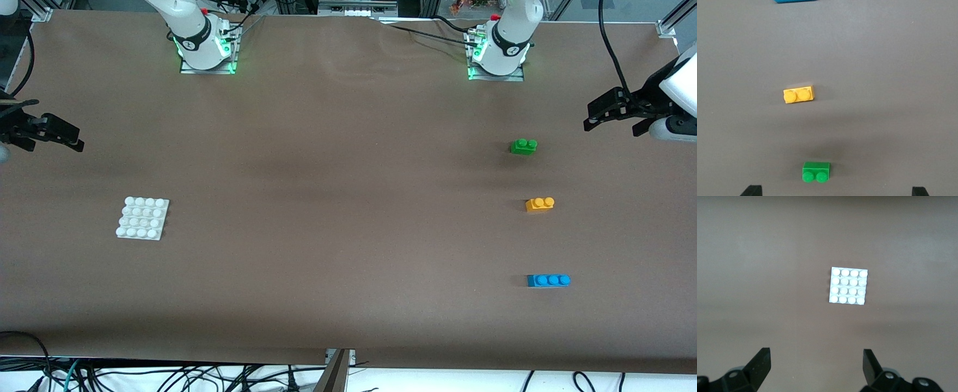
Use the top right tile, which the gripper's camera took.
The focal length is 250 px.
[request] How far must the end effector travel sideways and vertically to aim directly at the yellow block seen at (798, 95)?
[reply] Left: 11.3 cm, up: 2.8 cm
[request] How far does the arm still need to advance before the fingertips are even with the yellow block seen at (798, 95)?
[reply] ~40.0 cm
